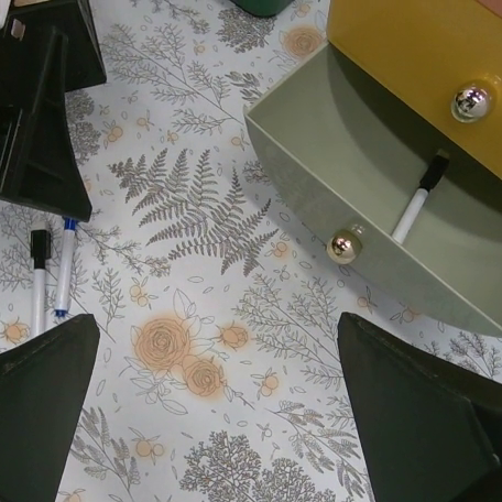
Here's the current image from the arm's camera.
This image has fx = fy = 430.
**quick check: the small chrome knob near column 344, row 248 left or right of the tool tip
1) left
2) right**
2

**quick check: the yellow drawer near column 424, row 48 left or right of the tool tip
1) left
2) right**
2

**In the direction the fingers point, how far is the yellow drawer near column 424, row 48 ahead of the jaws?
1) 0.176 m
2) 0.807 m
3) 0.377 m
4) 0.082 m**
1

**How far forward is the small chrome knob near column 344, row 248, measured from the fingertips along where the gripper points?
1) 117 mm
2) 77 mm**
1

